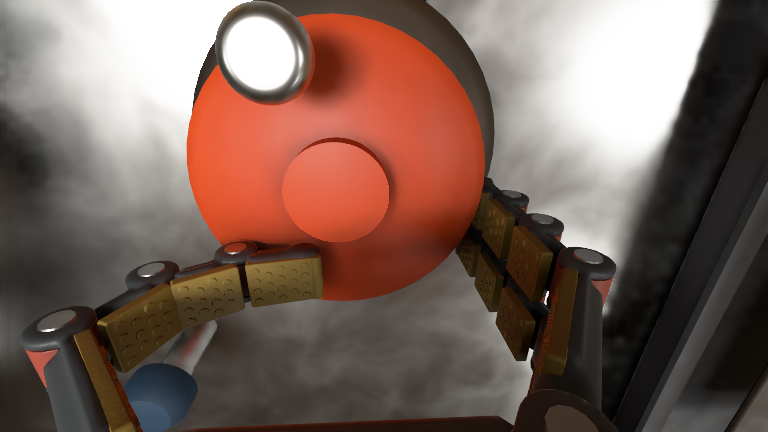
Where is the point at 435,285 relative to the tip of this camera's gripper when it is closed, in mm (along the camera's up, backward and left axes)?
(-41, -53, -47)

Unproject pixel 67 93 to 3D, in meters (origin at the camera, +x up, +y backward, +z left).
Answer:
(0.060, -0.166, 0.155)

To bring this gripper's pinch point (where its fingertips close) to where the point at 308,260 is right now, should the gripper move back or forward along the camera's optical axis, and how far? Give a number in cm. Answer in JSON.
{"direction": "back", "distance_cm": 4.7}

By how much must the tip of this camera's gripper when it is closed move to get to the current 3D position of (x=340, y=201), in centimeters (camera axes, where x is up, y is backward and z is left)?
(0.9, 5.4, 0.1)

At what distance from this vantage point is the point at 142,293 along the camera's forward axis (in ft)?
0.333

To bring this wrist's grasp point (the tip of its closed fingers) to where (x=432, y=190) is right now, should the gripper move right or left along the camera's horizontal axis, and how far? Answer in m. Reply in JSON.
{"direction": "right", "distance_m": 0.031}

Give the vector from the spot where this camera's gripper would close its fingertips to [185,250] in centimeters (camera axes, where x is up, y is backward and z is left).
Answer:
(-1.6, -3.5, 10.6)

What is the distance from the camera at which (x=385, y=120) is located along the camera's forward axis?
4.49 inches

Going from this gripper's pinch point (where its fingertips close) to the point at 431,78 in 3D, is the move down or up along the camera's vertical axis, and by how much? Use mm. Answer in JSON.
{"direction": "up", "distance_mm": 49}

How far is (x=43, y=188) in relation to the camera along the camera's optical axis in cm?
18.5

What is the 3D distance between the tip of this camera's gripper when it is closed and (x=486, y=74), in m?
0.100

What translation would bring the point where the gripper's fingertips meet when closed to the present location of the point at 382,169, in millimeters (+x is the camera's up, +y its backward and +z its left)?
(20, 57, -13)

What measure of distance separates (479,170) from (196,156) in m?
0.101

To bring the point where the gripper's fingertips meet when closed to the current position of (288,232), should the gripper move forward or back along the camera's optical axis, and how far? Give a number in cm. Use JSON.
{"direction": "back", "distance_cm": 3.9}

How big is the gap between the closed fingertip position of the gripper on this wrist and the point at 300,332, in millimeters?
109

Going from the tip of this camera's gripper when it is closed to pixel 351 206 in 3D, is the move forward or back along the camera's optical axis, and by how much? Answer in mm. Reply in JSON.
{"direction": "back", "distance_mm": 53}

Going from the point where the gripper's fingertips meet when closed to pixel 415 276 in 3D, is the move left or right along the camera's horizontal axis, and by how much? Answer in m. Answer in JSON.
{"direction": "right", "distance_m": 0.027}

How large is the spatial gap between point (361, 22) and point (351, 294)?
0.332 ft

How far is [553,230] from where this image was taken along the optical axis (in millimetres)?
116

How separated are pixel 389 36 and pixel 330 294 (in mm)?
100
